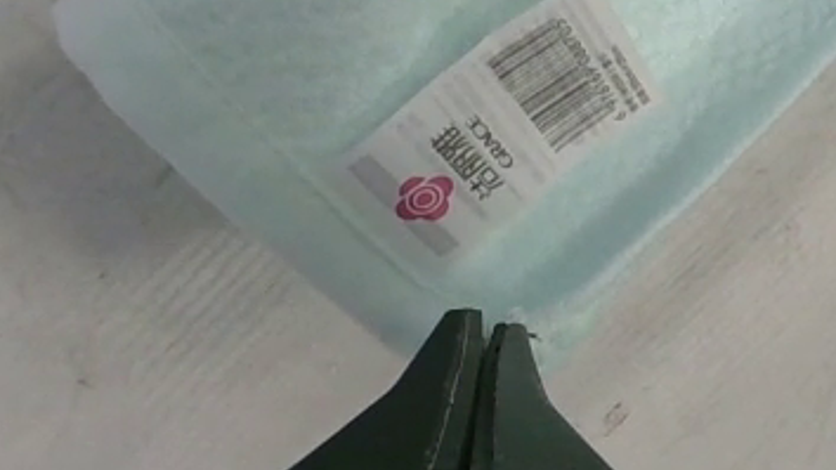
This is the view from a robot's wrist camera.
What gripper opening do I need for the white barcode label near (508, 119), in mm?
29 millimeters
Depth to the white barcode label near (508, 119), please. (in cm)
16.4 centimeters
